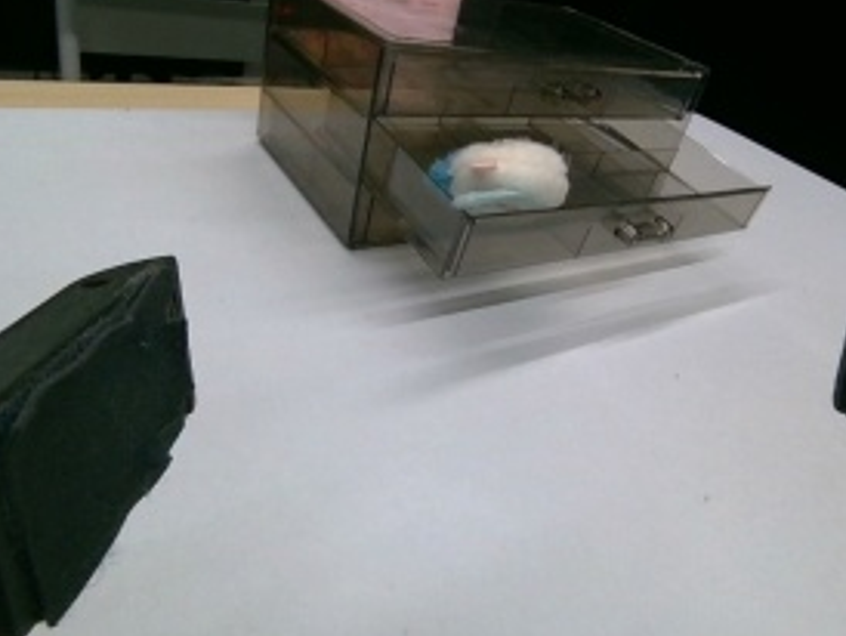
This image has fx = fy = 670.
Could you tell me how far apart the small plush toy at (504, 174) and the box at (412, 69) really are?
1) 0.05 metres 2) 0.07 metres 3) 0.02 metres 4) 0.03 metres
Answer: 2
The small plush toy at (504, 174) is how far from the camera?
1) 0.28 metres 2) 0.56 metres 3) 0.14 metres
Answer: 1
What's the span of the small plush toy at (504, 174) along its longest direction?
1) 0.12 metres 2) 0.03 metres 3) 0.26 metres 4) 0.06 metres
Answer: 4
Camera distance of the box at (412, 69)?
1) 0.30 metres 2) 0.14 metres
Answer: 1
